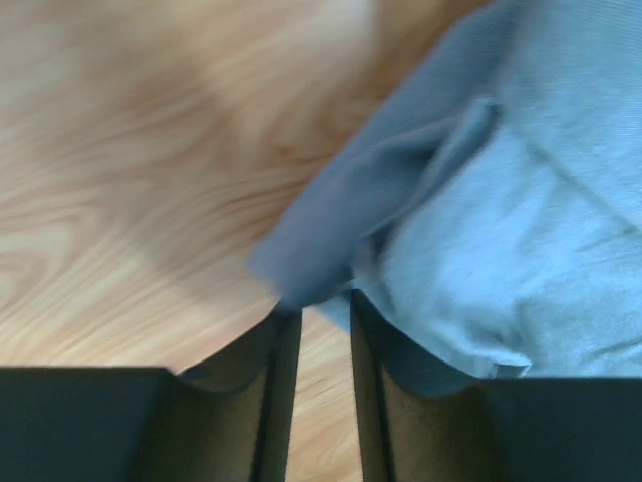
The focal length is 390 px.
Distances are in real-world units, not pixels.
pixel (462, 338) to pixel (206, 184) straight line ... 116 millimeters
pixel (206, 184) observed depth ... 118 millimeters
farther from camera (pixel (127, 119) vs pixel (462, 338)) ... Pixel (462, 338)
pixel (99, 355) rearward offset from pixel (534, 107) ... 38 millimeters
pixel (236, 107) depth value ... 107 millimeters
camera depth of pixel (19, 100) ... 93 millimeters
